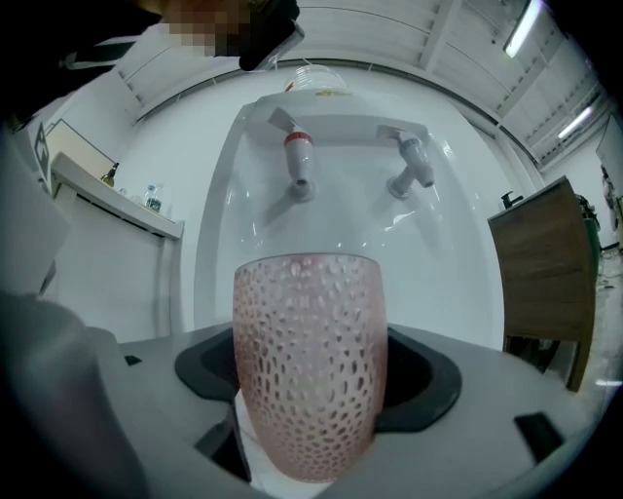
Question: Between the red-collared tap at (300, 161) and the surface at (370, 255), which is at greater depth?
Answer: The surface at (370, 255).

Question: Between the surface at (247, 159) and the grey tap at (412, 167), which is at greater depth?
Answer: The surface at (247, 159).

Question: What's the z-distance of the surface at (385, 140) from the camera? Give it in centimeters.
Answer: Around 16.4 centimeters.

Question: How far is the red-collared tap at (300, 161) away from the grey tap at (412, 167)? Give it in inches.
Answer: Around 4.0 inches.

